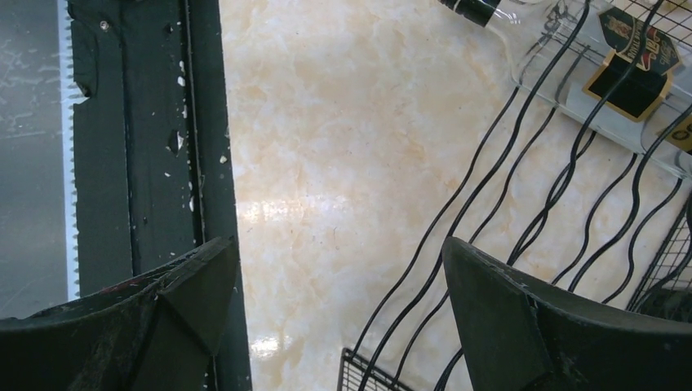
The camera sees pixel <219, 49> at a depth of 36.2 cm.
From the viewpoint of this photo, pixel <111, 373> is 7.0 cm away.
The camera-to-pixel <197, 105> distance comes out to 35.6 cm.
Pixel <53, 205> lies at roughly 34.3 cm from the camera.
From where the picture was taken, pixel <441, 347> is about 31.7 cm away.
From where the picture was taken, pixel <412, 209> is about 33.1 cm away.
